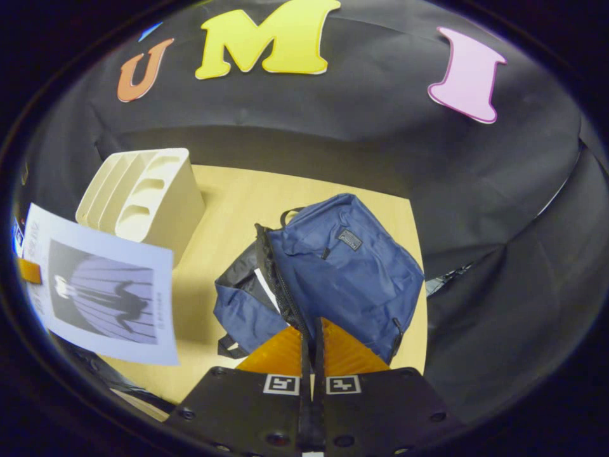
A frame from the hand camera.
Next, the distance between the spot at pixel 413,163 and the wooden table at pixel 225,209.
The distance is about 47.3 cm.
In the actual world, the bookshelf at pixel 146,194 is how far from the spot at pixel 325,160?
About 41.7 cm apart.
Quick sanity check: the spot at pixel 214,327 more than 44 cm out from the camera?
Nope.
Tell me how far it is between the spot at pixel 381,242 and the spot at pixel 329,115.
It comes to 30.7 cm.
